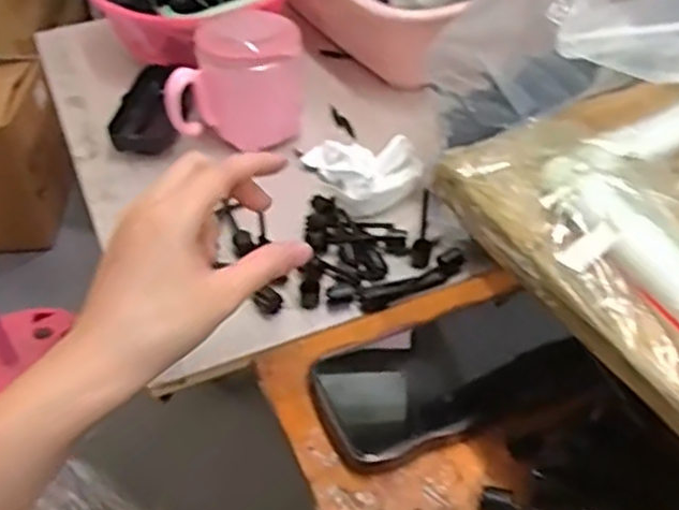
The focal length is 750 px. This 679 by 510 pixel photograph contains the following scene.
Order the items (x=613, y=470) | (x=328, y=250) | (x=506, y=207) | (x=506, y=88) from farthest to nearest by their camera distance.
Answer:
(x=328, y=250) > (x=506, y=88) > (x=613, y=470) > (x=506, y=207)

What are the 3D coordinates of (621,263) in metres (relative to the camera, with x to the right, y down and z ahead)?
(0.115, 0.004, 0.304)

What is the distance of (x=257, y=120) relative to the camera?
61.5 centimetres

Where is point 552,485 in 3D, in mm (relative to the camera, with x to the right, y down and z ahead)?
(108, 116, 374)

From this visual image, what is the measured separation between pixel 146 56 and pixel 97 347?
43.0 centimetres

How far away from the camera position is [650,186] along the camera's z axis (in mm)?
332

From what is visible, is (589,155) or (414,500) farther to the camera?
(414,500)

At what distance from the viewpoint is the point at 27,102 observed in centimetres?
140.6

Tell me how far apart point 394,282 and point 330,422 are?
0.124 m

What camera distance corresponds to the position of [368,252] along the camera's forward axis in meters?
0.512

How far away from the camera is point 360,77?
0.703 m

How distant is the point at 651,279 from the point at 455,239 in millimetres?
233

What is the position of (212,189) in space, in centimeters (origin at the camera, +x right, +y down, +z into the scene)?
(-6.3, -3.2, 37.1)

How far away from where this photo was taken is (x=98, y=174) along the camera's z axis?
597 mm

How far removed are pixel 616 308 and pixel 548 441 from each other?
12.5 cm

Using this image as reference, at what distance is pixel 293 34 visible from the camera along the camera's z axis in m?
0.573

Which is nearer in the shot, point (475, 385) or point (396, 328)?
point (396, 328)

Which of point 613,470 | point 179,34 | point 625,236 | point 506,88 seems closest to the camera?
point 625,236

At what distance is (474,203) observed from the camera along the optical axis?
0.357m

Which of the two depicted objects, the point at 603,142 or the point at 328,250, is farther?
the point at 328,250

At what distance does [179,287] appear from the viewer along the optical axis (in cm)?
34.5

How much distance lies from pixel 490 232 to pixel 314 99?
1.091 feet
